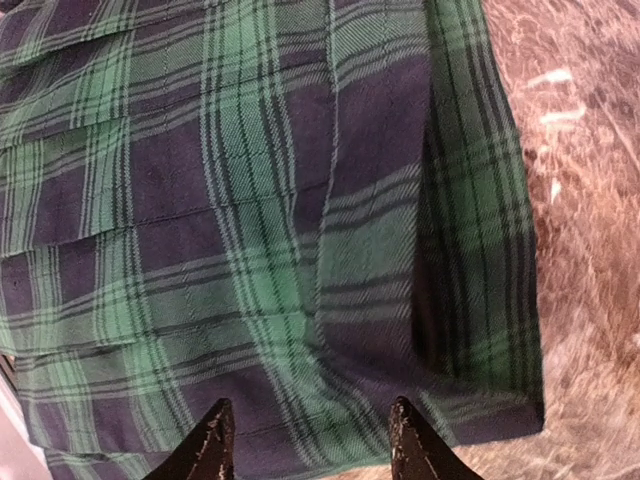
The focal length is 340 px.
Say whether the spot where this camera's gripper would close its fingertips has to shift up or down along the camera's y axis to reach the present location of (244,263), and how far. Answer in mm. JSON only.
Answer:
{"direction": "up", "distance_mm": 43}

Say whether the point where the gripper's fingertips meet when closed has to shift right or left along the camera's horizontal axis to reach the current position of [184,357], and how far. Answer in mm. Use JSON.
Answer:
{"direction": "left", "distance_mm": 57}

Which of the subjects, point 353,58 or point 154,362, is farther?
point 154,362

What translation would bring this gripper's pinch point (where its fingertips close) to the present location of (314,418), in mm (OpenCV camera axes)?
(1, 22, 37)

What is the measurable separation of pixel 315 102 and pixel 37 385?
0.811ft

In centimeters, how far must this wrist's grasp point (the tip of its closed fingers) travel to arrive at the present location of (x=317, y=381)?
3.4

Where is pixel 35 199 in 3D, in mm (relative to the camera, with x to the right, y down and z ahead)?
(-164, -25, 158)

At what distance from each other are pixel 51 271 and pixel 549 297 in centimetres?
25.5

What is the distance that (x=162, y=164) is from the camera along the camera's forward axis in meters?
0.14

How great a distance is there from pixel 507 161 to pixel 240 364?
13.5 cm

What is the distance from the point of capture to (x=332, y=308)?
0.372 feet

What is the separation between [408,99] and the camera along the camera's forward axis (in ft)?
0.32

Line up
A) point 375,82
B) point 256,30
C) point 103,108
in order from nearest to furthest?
point 375,82, point 256,30, point 103,108

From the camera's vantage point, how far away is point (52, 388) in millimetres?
164

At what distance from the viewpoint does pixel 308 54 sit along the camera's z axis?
120mm

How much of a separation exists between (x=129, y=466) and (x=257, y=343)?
0.397 ft

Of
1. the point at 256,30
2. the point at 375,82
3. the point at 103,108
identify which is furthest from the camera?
the point at 103,108

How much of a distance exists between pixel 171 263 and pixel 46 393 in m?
0.15

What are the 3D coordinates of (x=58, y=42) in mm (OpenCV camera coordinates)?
(-156, -123, 147)

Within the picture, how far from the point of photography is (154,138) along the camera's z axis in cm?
14.2

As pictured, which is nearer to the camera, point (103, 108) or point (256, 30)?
point (256, 30)

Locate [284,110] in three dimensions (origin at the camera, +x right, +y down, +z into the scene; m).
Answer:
(-0.010, -0.050, 0.126)

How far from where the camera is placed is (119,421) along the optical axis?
0.15 m

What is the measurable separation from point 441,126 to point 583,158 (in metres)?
0.06

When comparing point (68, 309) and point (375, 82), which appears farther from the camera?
point (68, 309)

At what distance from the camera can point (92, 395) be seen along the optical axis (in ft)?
0.51

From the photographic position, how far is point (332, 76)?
0.380ft
